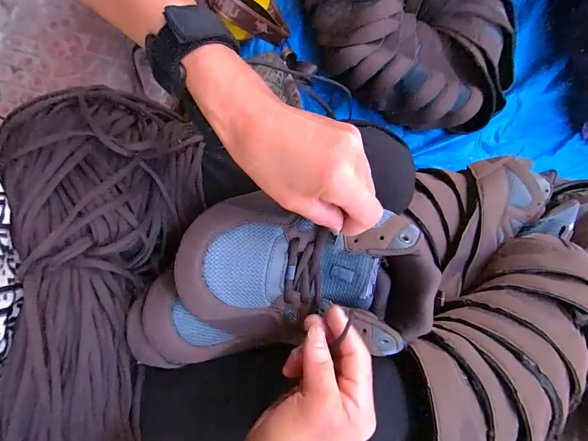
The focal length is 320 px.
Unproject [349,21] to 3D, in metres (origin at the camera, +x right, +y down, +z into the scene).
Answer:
(0.110, -0.395, 0.640)

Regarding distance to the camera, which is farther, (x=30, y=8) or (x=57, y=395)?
(x=30, y=8)

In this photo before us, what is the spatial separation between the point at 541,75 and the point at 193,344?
96.1 cm

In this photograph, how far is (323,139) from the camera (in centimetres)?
18.9

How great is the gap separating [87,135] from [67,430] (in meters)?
0.23

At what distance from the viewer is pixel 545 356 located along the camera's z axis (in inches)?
10.93

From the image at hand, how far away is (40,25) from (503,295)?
1.00 meters

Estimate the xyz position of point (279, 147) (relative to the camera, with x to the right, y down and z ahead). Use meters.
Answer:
(-0.008, -0.042, 0.188)

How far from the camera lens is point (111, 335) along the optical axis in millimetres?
256

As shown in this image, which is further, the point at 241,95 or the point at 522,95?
the point at 522,95

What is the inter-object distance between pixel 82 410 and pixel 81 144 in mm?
206

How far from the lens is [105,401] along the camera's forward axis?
253 millimetres

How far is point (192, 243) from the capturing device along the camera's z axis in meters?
0.23

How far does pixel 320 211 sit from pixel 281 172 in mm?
43

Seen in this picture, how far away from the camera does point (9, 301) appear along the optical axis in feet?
0.74

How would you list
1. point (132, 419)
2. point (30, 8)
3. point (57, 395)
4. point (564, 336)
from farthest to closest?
point (30, 8) → point (564, 336) → point (132, 419) → point (57, 395)

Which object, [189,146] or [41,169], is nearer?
[41,169]

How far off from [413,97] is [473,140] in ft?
0.70

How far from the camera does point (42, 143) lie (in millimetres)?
249

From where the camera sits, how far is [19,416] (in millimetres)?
231

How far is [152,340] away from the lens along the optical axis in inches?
10.26

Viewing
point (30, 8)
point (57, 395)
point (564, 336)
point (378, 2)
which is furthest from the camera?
point (30, 8)

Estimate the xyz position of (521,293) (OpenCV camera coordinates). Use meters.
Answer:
(0.229, 0.073, 0.326)
